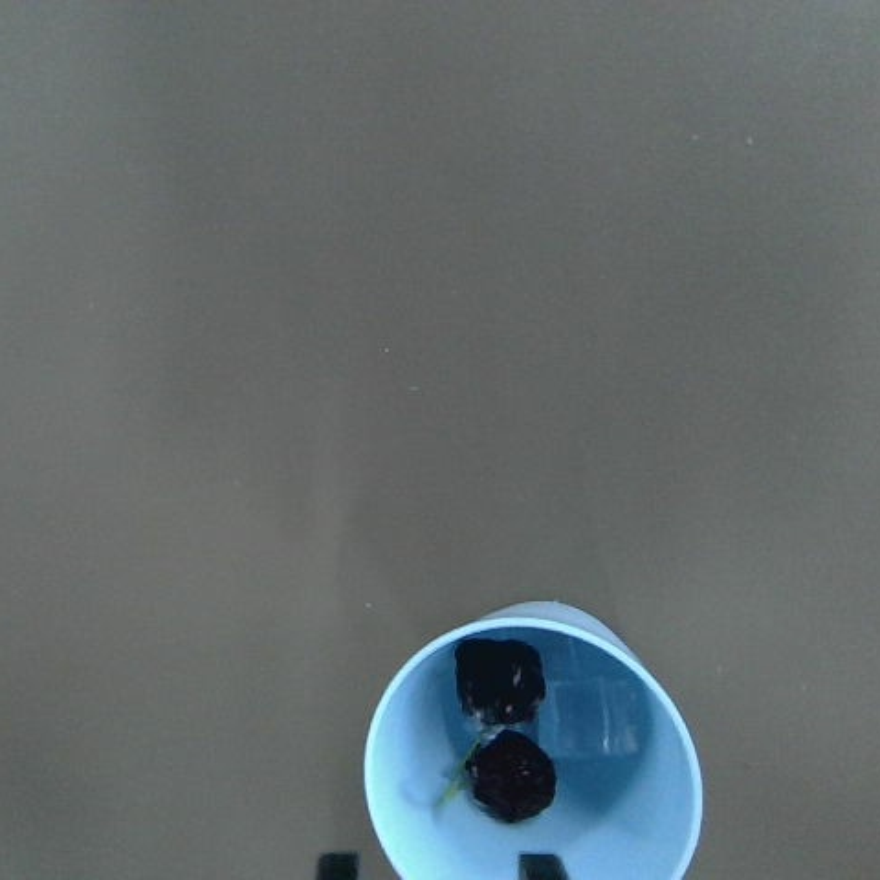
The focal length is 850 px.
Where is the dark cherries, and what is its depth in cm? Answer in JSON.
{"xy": [505, 736], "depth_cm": 25.0}
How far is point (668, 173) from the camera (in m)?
0.266
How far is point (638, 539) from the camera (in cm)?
26.7
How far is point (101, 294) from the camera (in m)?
0.321
